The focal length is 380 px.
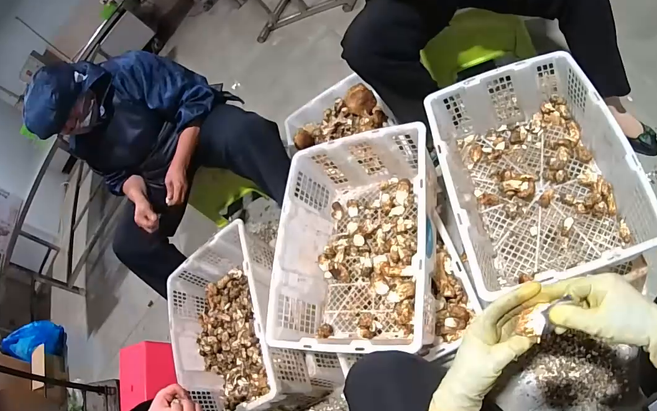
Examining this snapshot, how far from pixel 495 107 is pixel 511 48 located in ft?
1.467

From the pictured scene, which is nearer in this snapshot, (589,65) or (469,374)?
(469,374)

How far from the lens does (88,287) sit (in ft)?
9.053

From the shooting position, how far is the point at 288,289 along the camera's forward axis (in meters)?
0.858

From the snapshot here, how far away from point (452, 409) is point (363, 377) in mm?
166

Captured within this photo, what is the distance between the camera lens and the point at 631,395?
0.573 metres

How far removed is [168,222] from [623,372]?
146.9 centimetres

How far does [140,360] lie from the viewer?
3.901 feet

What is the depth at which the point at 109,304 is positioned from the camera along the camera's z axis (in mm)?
2349

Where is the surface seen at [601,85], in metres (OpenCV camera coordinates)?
(0.634, -0.321, 0.716)

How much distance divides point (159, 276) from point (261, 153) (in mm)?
599

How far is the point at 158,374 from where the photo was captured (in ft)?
3.557

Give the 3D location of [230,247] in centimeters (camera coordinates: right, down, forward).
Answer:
(-28.6, 11.6, 107.8)

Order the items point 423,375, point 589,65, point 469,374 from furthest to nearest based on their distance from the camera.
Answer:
point 589,65, point 423,375, point 469,374

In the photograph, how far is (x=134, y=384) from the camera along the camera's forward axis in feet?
3.836

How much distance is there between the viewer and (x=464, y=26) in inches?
40.08

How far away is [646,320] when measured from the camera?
267 millimetres

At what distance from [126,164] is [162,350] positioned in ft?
1.997

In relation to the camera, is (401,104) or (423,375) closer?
(423,375)

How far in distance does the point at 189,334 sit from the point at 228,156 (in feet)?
1.743

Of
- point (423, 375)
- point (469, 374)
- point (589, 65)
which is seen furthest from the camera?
point (589, 65)

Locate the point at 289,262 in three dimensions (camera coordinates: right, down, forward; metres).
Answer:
(-0.092, 0.128, 0.869)
